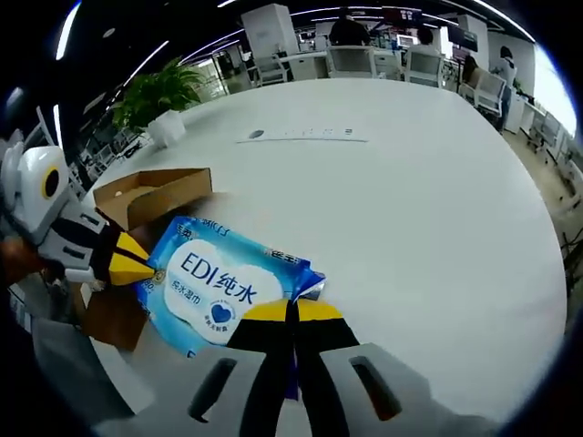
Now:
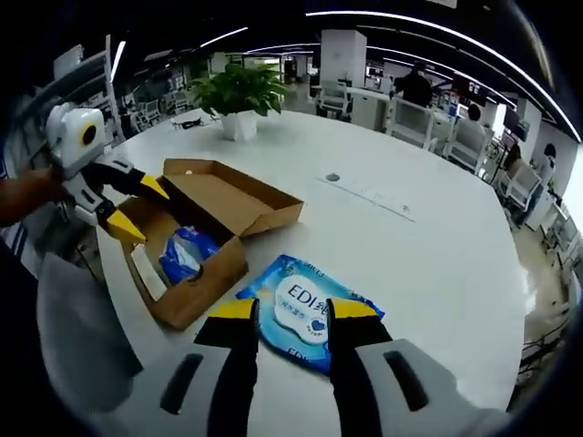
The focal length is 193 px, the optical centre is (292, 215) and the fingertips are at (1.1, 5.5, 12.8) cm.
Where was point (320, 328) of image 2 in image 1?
[224, 318]
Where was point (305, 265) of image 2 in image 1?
[204, 223]
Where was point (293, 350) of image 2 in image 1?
[192, 354]
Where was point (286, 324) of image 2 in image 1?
[177, 314]
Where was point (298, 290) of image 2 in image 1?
[193, 261]
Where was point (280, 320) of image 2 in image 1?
[170, 309]
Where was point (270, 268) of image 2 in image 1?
[163, 238]
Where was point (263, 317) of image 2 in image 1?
[156, 305]
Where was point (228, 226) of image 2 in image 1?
[122, 224]
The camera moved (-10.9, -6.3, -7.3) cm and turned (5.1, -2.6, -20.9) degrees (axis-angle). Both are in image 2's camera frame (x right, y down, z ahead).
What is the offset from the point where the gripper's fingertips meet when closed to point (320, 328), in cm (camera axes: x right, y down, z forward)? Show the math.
Match in image 1: (224, 318)
Lens distortion: too large to triangulate
Estimated depth ≈ 20.2 cm
Right of the camera ≈ 3.4 cm
Down from the camera ≈ 13.6 cm
Offset = (right, down, depth) - fingertips = (3.4, 13.6, 20.2) - (1.1, 5.5, 12.8) = (2.3, 8.1, 7.4) cm
Would closing now pinch that exact spot? no
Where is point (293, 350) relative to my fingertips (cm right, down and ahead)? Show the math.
Match in image 1: (192, 354)
Lens distortion: too large to triangulate
Estimated depth ≈ 18.6 cm
Right of the camera ≈ 0.2 cm
Down from the camera ≈ 16.0 cm
Offset = (right, down, depth) - fingertips = (0.2, 16.0, 18.6) - (1.1, 5.5, 12.8) = (-0.9, 10.5, 5.8) cm
Would closing now pinch that exact spot? no
